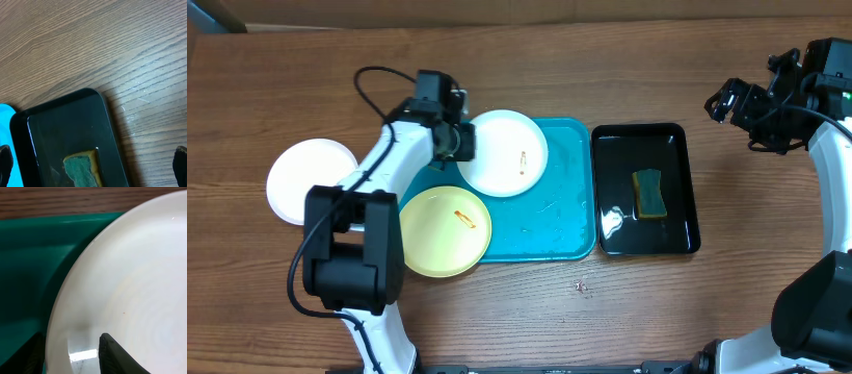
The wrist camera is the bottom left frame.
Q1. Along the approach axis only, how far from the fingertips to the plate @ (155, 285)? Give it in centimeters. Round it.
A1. 4 cm from the fingertips.

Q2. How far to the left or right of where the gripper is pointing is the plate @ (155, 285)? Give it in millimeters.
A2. Around 60 mm right.

